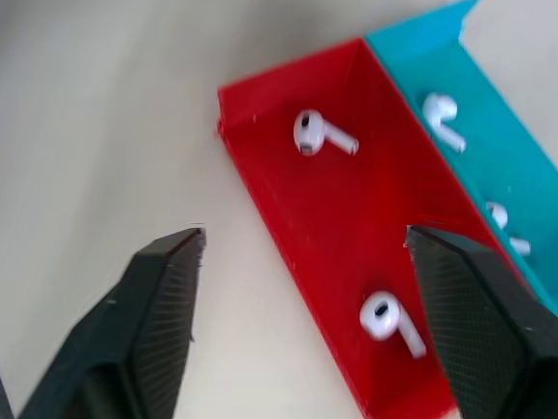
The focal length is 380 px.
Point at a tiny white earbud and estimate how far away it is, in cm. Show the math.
Pixel: (385, 315)
Endpoints: (380, 340), (408, 316)
Size in pixels = sqrt((408 - 380)^2 + (340 - 316)^2) = 37 px
Actual size: about 1.6 cm
Distance from the camera = focal length * actual size / size in pixels = 380 * 1.6 / 37 = 16.4 cm
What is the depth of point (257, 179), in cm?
18.7
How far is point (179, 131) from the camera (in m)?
0.201
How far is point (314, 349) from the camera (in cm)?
17.0
